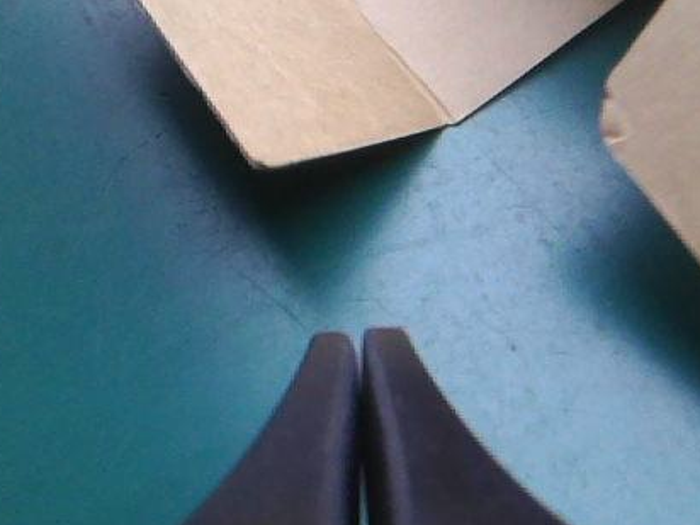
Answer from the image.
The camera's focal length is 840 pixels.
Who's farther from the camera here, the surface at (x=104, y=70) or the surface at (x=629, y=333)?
It's the surface at (x=104, y=70).
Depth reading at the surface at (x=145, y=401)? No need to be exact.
The camera is 26 cm from the surface at (x=145, y=401).
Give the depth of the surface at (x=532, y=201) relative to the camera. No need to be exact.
It's roughly 27 cm from the lens.
